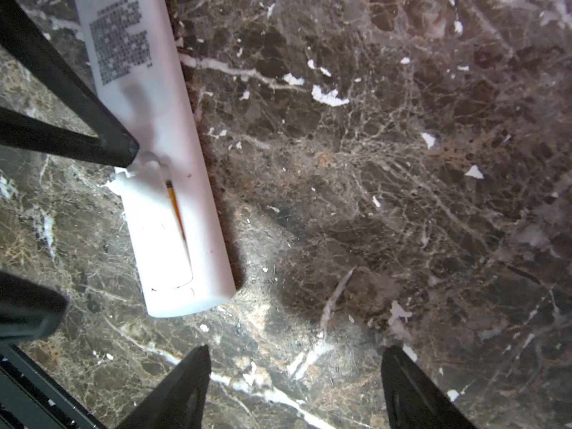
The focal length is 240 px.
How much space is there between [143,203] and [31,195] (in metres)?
0.111

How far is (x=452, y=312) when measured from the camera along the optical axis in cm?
12.4

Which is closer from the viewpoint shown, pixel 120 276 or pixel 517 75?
pixel 517 75

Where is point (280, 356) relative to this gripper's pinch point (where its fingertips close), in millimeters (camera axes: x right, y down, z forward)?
(-6, 26, 49)

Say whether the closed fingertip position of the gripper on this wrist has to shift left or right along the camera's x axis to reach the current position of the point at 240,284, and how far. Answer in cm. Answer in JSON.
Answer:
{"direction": "left", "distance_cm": 3.0}

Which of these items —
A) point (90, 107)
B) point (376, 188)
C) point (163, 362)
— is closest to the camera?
point (90, 107)

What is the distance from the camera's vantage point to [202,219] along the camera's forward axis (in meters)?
0.132

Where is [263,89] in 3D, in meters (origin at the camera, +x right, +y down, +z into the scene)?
(-0.013, -0.067, 0.142)

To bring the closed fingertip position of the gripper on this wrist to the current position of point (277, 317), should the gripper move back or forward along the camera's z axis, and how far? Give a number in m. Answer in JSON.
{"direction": "forward", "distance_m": 0.049}

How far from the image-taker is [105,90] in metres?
0.138

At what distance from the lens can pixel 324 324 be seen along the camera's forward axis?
137mm

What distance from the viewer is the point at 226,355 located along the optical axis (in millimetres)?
148

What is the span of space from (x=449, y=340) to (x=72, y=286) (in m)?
0.238

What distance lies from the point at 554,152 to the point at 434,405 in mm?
133

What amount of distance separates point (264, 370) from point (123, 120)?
156 mm

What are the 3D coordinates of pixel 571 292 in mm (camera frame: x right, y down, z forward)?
(143, 36, 114)

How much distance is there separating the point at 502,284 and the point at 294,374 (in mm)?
122

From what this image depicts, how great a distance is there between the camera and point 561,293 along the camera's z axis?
11.5cm

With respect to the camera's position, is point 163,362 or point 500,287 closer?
point 500,287

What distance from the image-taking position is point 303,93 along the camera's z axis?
138 millimetres

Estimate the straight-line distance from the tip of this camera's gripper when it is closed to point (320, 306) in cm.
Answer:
4.8

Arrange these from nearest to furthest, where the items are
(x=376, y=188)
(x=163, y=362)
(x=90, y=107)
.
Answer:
1. (x=90, y=107)
2. (x=376, y=188)
3. (x=163, y=362)

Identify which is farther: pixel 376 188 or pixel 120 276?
pixel 120 276

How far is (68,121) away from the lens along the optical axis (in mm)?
166

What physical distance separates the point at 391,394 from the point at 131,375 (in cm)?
16.6

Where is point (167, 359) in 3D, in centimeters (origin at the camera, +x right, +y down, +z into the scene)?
(-7.6, 8.7, 15.5)

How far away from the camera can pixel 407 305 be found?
0.128 m
